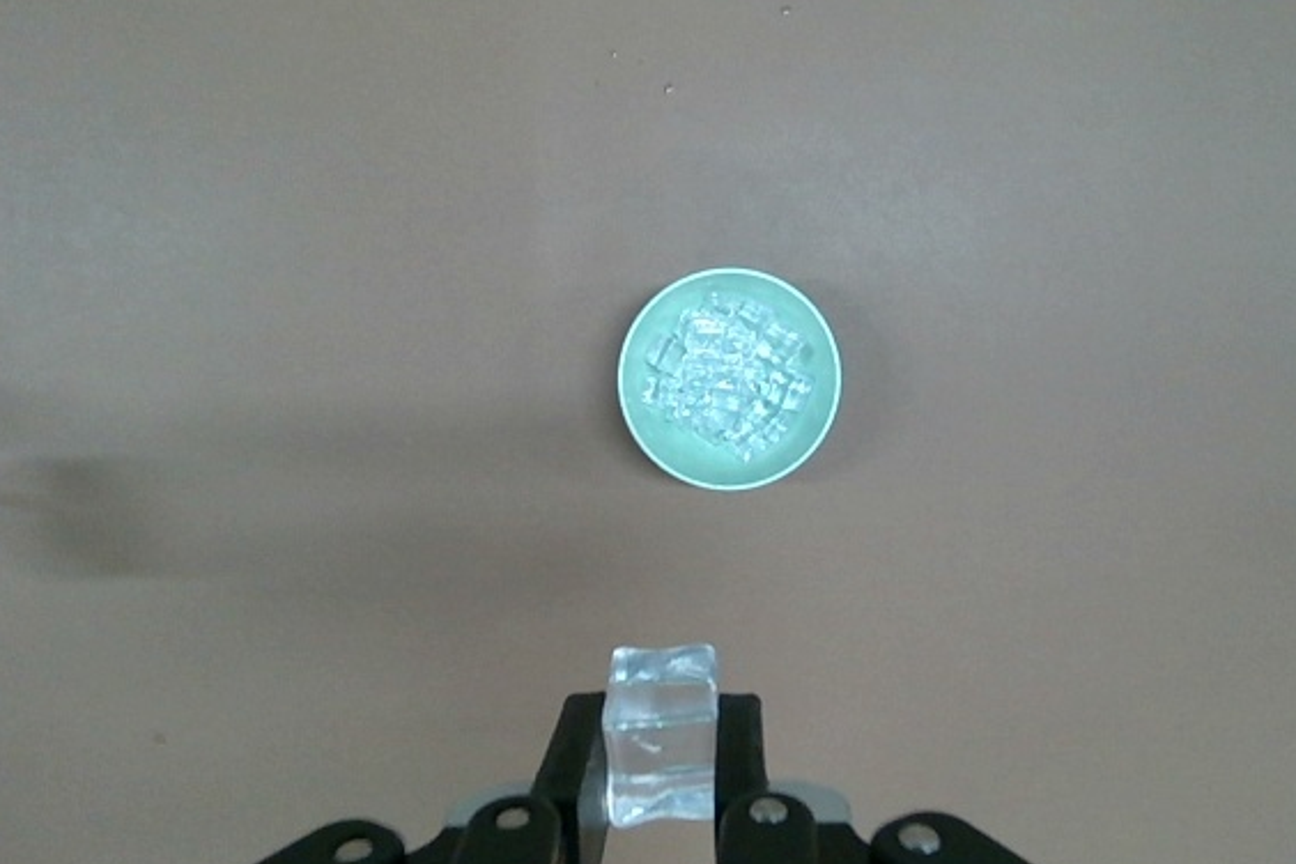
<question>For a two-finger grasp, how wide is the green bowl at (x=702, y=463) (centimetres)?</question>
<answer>13.5 cm</answer>
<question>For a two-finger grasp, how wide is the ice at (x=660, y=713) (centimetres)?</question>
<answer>1.8 cm</answer>
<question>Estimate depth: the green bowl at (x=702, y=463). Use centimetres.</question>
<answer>56.6 cm</answer>
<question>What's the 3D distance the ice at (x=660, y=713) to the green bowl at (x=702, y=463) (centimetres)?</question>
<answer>42.3 cm</answer>
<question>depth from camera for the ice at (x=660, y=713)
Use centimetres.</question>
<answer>14.3 cm</answer>
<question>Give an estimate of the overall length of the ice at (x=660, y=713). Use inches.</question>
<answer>1.0 in</answer>
